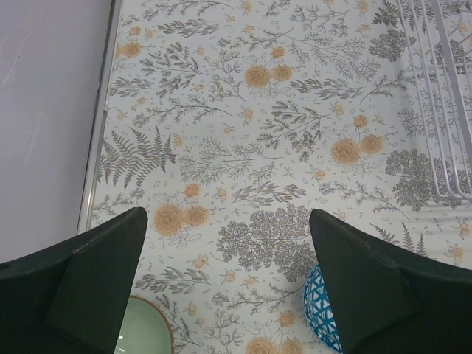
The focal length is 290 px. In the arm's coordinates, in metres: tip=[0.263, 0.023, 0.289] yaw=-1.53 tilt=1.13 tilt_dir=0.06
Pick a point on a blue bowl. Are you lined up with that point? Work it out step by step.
Blue bowl: at (317, 305)
Where the gripper would land if it went straight down: (239, 240)
Error right in the picture ≈ 0.087 m
Error up in the picture ≈ -0.076 m
Picture right, in the arm's axes = (cos(yaw), sin(yaw)) = (cos(-1.53), sin(-1.53)) = (0.041, -0.999)
Picture up, in the arm's axes = (-sin(yaw), cos(yaw)) = (0.999, 0.041)
Move = error right · picture right + error up · picture up = 0.087 · (0.041, -0.999) + (-0.076) · (0.999, 0.041) = (-0.072, -0.090) m
New position = tip + move = (0.263, 0.023) + (-0.072, -0.090) = (0.191, -0.067) m
Length of the move = √((-0.072)² + (-0.090)²) = 0.115 m
Lined up (within 0.02 m)? 0.115 ≥ 0.02, so no
